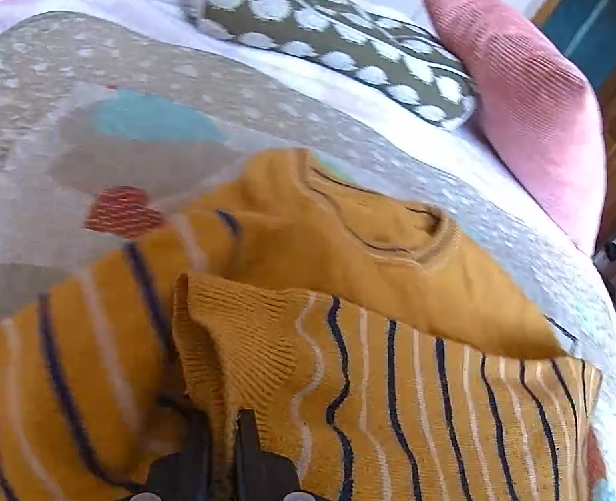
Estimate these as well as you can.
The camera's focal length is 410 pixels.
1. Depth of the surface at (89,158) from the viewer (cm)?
22.8 centimetres.
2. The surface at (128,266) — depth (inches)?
5.4 inches.
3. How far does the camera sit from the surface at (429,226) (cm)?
32.3 centimetres.
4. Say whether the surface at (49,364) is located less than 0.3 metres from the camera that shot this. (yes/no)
Yes.
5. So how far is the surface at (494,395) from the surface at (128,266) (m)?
0.211 metres.
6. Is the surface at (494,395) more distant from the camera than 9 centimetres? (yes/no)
Yes.
